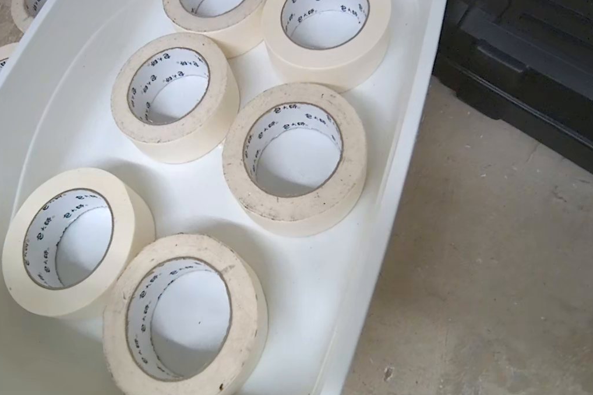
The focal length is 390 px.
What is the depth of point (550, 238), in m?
0.291
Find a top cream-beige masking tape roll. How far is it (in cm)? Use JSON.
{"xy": [175, 91], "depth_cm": 40.2}
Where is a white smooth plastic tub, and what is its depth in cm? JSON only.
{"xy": [12, 368], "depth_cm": 28.7}
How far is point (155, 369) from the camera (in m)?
0.281
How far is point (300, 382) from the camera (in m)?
0.278
